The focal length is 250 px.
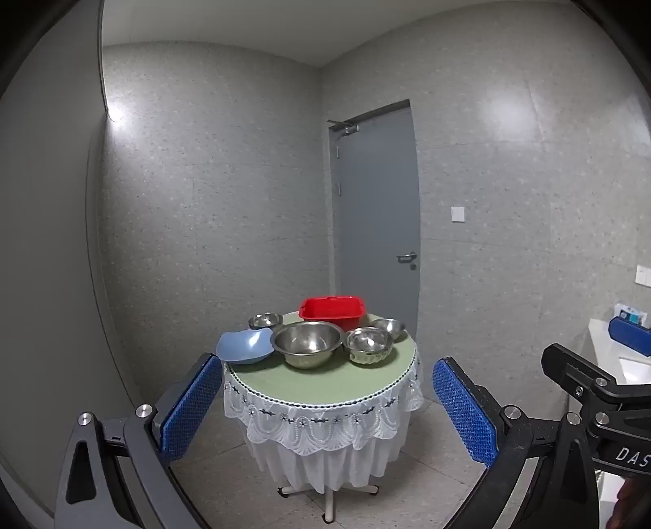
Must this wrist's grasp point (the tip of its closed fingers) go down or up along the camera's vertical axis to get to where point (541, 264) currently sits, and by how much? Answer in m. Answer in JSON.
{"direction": "up", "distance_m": 0.128}

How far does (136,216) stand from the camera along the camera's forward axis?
4.689ft

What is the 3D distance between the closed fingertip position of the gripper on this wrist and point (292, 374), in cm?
69.4

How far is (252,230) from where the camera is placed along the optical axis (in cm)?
201.7

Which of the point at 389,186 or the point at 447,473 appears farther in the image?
the point at 389,186

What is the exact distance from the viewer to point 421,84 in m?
1.304

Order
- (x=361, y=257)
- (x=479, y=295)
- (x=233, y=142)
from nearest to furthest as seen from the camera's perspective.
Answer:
(x=479, y=295), (x=233, y=142), (x=361, y=257)

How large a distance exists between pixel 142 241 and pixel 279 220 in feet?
3.819

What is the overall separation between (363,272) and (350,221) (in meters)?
0.478

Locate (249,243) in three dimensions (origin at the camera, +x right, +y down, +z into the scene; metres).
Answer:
(-0.632, -0.313, 2.018)

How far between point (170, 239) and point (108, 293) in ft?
2.165

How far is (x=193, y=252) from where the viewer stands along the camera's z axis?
175.9cm

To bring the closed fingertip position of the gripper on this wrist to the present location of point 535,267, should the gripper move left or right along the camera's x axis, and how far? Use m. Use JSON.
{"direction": "right", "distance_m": 1.171}

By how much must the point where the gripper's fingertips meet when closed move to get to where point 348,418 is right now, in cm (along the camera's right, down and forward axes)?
(6.2, 34.5, 50.2)

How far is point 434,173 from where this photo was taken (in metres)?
1.487

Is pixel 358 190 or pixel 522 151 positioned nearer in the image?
pixel 522 151

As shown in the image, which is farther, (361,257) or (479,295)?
(361,257)

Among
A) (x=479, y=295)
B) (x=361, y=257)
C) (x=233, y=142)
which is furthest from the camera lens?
(x=361, y=257)

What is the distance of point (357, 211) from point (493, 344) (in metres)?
1.559

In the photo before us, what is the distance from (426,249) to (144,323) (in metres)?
2.177

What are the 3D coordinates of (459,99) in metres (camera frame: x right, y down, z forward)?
(0.853, -1.156, 1.137)

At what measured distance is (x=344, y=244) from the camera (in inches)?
95.72

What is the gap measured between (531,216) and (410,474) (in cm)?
163.6

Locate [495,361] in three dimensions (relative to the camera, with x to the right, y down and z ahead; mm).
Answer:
(1108, 523, 1333)

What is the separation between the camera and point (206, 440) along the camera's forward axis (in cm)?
147.1

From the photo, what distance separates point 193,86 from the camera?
4.613ft

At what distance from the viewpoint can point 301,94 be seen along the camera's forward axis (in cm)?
199.6
